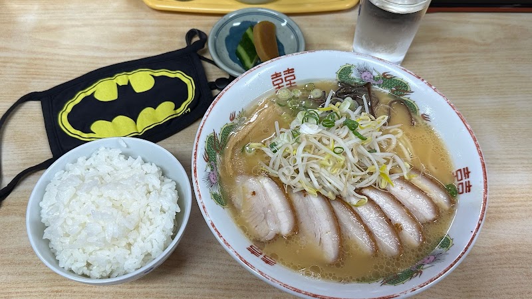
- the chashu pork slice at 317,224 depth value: 32.2 cm
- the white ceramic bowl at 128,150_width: 12.1 cm
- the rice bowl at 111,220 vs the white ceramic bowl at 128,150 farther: the white ceramic bowl
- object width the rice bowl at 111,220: 11.4 cm
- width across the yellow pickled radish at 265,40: 2.1 cm
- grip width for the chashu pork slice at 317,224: 2.8 cm
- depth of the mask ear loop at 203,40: 44.3 cm
